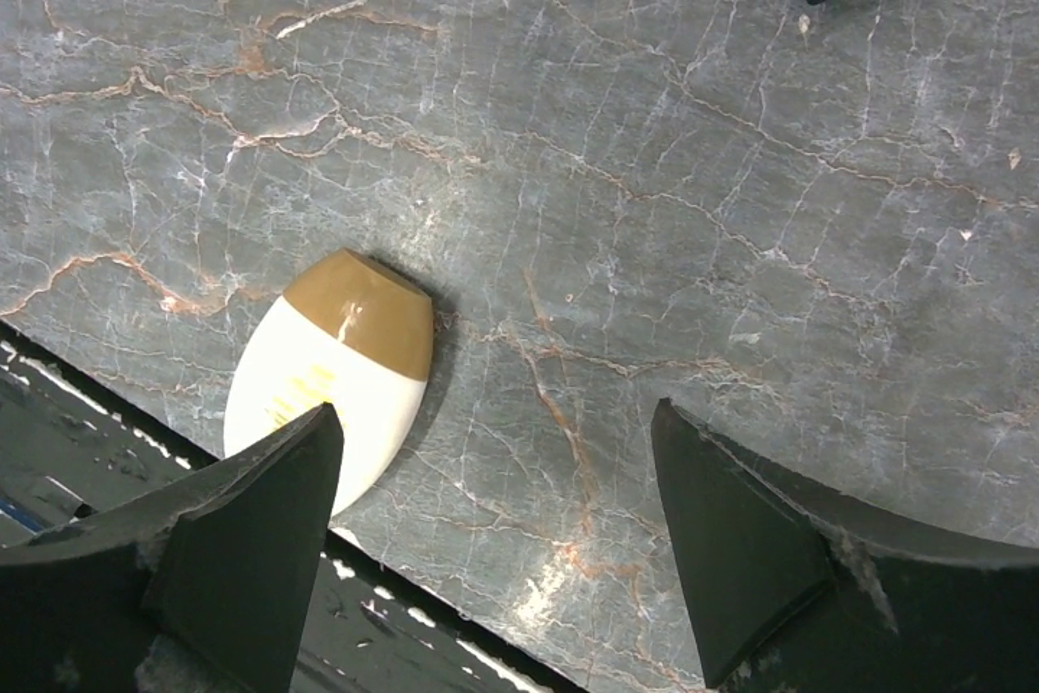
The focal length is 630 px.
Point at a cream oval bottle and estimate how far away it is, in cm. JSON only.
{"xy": [341, 340], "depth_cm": 19.5}
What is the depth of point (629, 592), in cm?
21.4
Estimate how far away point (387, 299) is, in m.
0.20
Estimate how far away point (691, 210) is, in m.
0.20
